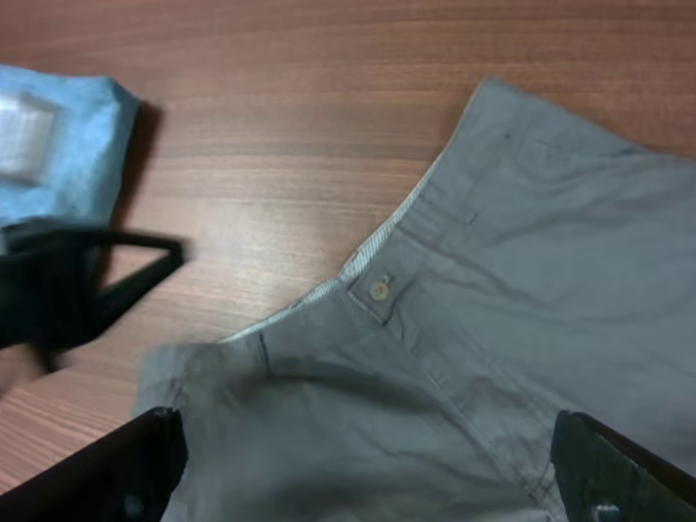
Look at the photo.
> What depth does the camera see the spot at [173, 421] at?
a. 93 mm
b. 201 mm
a.
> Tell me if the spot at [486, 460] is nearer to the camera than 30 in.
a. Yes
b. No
a.
